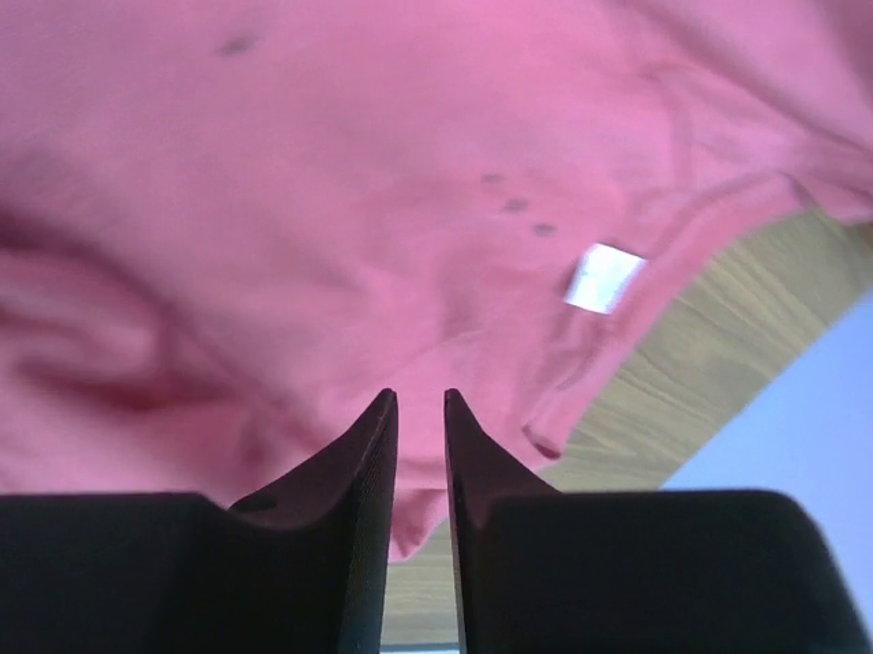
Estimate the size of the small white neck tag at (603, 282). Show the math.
Actual size ~ 2.5 cm
Endpoints: (592, 310), (618, 250)
Size in pixels = sqrt((618 - 592)**2 + (310 - 250)**2) = 65 px
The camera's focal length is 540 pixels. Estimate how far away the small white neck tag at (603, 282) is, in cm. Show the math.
Depth = focal length * actual size / size in pixels = 540 * 2.5 / 65 = 20.8 cm
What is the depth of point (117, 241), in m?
0.141
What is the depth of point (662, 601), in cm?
3.0
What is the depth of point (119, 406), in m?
0.168
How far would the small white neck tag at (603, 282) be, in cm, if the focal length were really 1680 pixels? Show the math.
Depth = focal length * actual size / size in pixels = 1680 * 2.5 / 65 = 64.6 cm
